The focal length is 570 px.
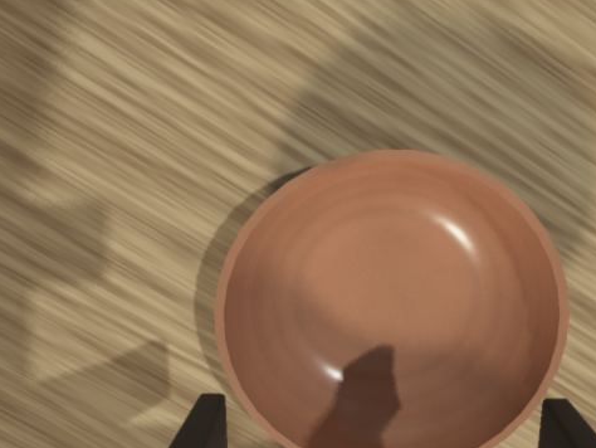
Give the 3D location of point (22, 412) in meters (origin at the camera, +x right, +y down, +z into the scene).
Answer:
(-0.108, 0.074, 0.234)

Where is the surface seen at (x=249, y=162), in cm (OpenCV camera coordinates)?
(-1.7, -2.1, 20.2)

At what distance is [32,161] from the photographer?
20.9 centimetres

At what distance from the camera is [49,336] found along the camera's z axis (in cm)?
22.5

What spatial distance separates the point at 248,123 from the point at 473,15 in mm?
83

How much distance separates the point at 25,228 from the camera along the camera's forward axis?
0.705 ft

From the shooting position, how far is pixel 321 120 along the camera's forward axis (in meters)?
0.196

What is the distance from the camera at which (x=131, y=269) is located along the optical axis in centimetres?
21.6

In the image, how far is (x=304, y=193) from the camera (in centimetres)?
18.3

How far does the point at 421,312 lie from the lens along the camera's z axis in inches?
8.10

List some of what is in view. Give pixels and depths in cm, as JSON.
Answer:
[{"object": "bowl", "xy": [391, 313], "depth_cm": 20.7}]

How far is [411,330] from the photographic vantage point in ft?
0.682

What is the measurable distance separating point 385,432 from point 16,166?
0.529 ft
